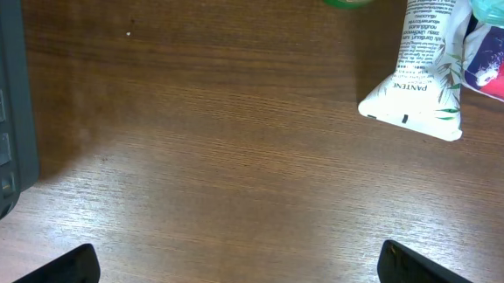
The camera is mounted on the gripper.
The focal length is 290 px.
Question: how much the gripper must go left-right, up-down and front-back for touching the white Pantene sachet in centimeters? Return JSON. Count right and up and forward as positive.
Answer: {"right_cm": 12.6, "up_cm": 1.9, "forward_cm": 13.1}

